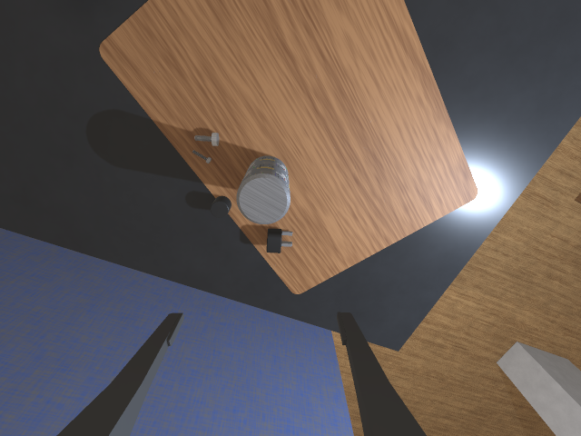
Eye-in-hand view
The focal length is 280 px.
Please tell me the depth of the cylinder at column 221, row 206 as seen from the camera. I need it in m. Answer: 0.434 metres
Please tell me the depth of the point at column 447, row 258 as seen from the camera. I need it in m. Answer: 0.518 metres
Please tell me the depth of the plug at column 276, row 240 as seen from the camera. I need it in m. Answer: 0.455 metres
